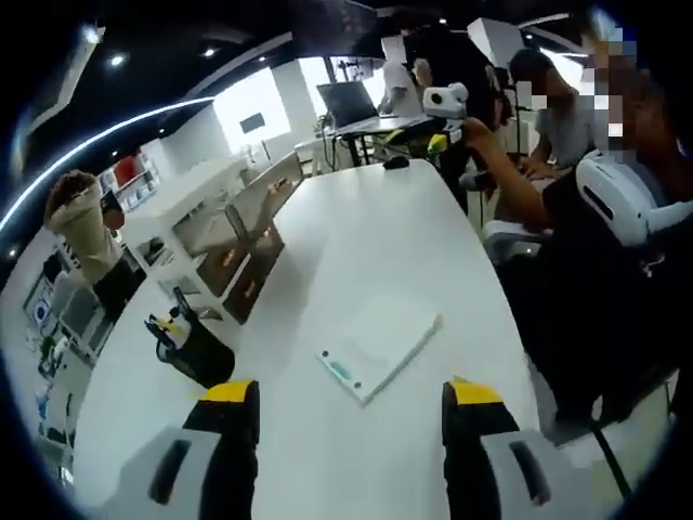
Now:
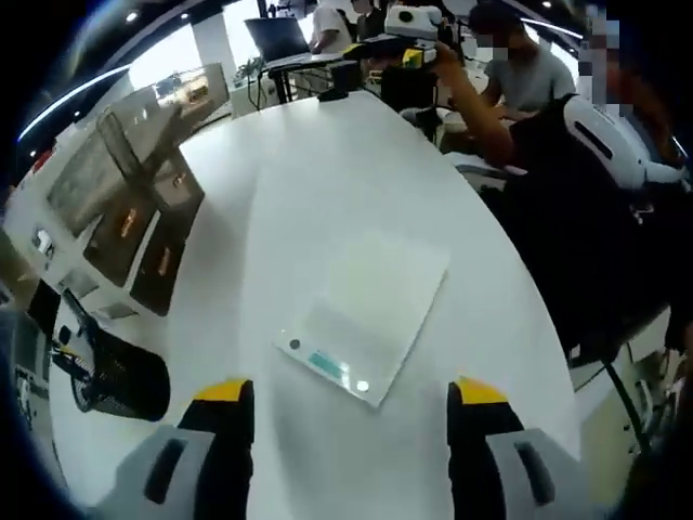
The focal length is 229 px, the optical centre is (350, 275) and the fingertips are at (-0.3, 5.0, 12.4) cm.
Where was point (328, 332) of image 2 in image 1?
[348, 350]
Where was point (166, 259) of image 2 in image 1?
[251, 287]
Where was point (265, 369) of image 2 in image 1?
[304, 370]
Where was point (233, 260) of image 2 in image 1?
[299, 297]
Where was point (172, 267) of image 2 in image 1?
[254, 293]
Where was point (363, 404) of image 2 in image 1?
[356, 398]
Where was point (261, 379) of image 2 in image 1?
[298, 377]
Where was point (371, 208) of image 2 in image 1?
[402, 271]
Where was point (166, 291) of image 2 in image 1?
[247, 309]
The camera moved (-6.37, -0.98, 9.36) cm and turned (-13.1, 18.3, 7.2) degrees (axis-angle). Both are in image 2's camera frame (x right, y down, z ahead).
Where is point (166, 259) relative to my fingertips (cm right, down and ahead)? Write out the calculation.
Match in image 1: (251, 287)
Lens distortion: too large to triangulate
Depth by eye ≈ 20.1 cm
Right of the camera ≈ -21.3 cm
Down from the camera ≈ -1.8 cm
From the fingertips = (right, down, depth) - fingertips = (-21.3, -1.8, 20.1) - (-0.3, 5.0, 12.4) = (-21.0, -6.8, 7.7) cm
Between the fingers? no
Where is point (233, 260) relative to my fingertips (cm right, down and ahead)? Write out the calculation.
Match in image 1: (299, 297)
Lens distortion: too large to triangulate
Depth by eye ≈ 22.8 cm
Right of the camera ≈ -12.9 cm
Down from the camera ≈ -1.6 cm
From the fingertips = (right, down, depth) - fingertips = (-12.9, -1.6, 22.8) - (-0.3, 5.0, 12.4) = (-12.6, -6.6, 10.4) cm
Between the fingers? no
